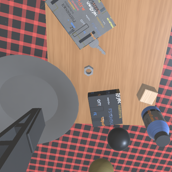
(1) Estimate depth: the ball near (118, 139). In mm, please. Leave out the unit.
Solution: 461
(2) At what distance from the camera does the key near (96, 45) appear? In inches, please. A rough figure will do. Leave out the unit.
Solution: 16
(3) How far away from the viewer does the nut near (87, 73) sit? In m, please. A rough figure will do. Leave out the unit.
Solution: 0.44
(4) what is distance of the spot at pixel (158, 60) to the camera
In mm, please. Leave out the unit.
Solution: 427
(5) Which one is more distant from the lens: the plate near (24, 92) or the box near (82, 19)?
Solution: plate
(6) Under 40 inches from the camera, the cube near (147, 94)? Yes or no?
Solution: Yes.
